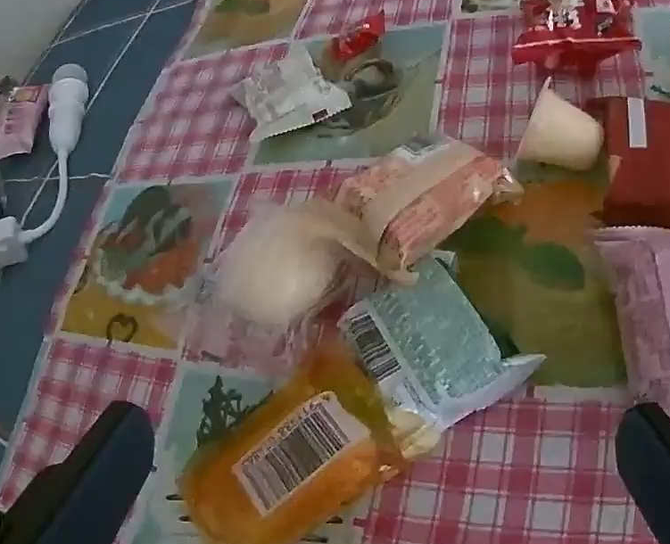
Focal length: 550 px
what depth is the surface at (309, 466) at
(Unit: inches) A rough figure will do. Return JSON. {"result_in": 8}
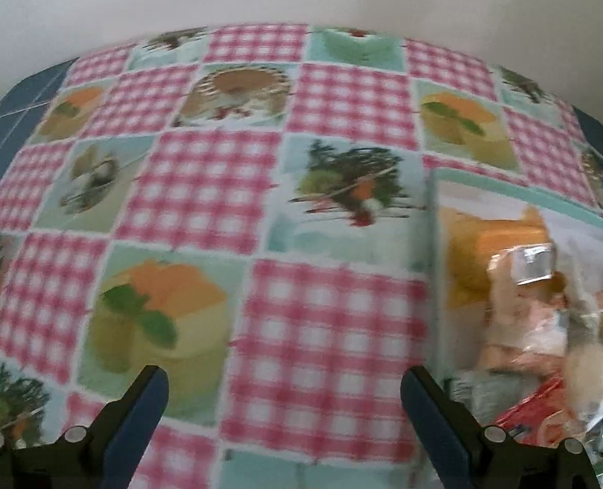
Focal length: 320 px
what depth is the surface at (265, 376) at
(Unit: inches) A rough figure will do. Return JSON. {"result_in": 7}
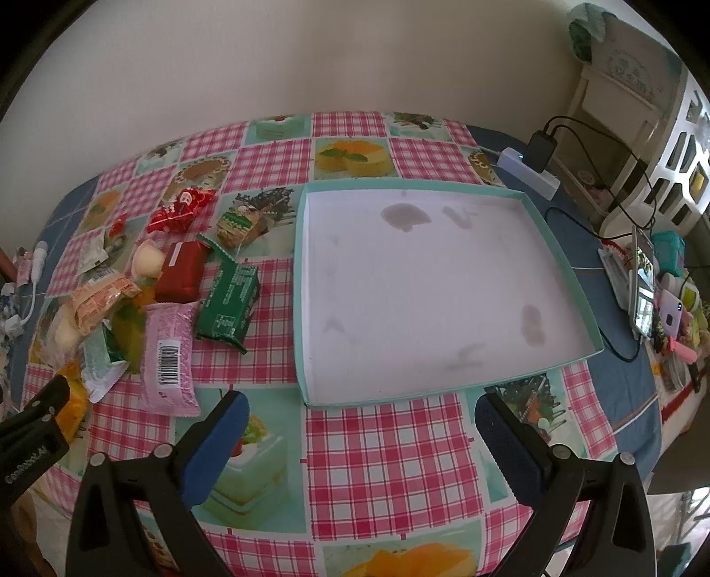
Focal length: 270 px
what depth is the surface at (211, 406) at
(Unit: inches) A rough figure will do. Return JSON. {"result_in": 8}
